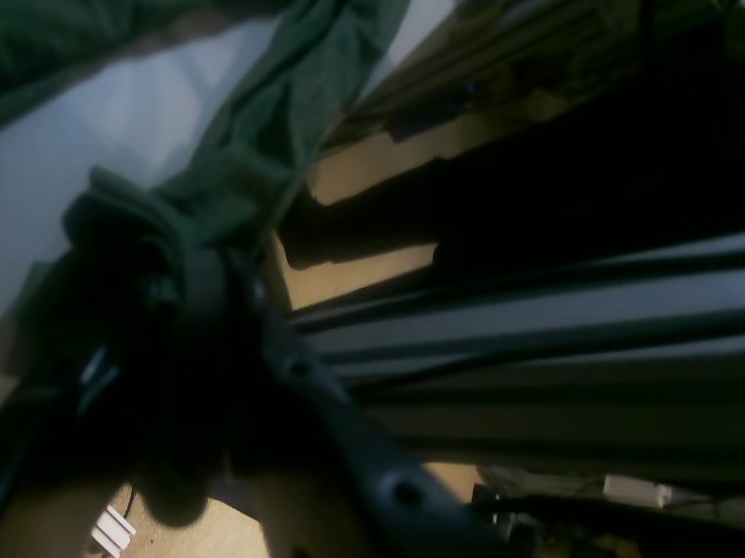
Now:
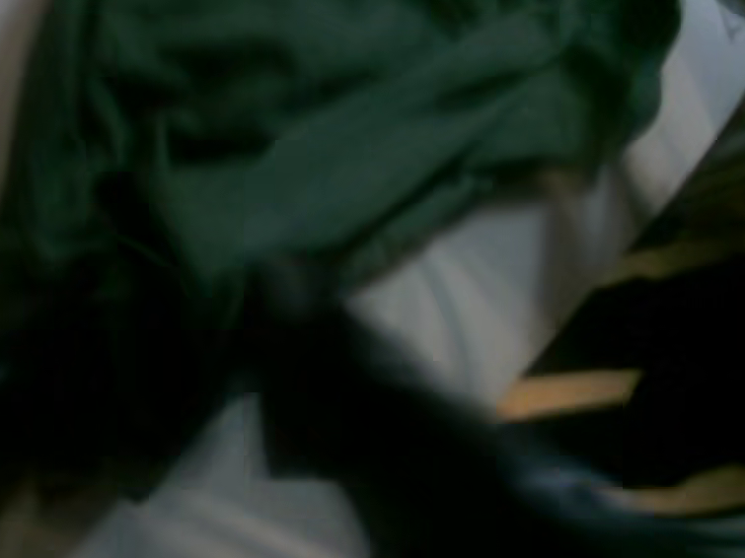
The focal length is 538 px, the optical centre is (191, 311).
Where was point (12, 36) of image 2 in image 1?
out of view
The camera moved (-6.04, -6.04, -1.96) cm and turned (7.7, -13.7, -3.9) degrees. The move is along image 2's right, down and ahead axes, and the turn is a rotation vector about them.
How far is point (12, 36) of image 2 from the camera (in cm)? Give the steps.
In image 1: out of view, so can't triangulate
Depth by eye ≈ 20.8 cm
